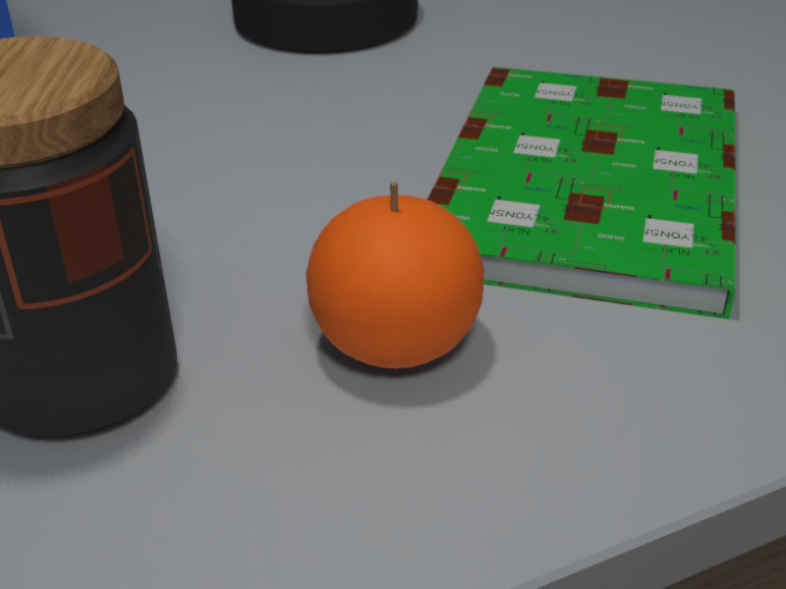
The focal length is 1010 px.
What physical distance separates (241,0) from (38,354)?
356 mm

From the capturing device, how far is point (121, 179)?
0.971ft

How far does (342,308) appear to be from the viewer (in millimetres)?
332

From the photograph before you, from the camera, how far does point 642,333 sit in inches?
14.81

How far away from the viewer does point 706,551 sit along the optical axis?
315 mm

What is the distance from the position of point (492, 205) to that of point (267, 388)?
133mm

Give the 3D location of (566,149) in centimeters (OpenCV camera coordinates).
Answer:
(8.0, -6.7, 46.7)

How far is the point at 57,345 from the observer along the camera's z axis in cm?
30.6

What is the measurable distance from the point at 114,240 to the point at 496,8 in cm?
42.8

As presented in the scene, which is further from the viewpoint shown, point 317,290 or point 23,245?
point 317,290

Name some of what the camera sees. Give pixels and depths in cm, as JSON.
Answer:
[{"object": "book", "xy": [599, 188], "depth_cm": 43.6}]

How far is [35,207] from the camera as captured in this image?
0.917ft

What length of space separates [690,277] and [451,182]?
11.5 cm

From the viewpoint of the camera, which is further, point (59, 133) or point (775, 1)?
point (775, 1)

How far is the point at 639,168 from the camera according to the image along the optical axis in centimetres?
45.1

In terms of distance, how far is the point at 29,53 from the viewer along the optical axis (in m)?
0.303

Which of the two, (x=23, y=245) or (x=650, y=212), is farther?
(x=650, y=212)

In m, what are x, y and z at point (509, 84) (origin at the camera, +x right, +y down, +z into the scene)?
(0.061, -0.109, 0.527)
